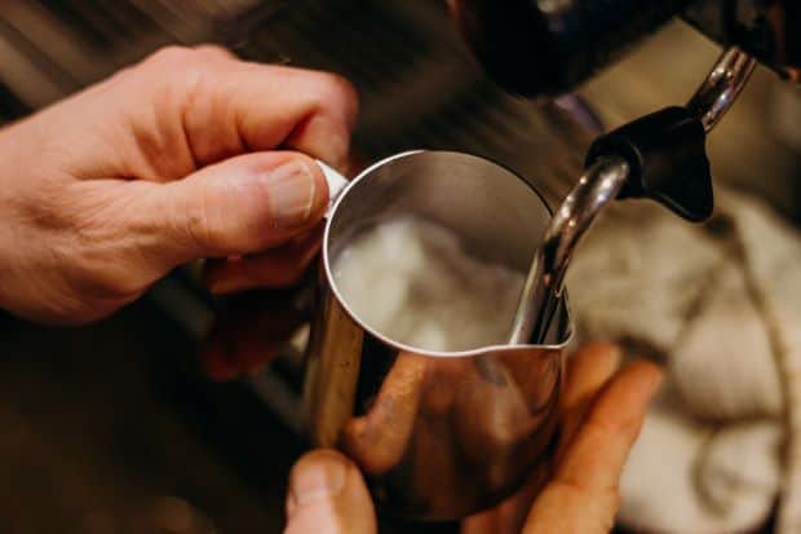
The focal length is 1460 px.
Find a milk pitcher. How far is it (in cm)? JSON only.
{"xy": [423, 392], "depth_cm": 44.1}
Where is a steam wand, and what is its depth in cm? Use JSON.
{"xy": [633, 173], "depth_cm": 41.1}
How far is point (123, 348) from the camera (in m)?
0.64
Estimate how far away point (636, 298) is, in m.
0.61
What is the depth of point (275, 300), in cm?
58.9
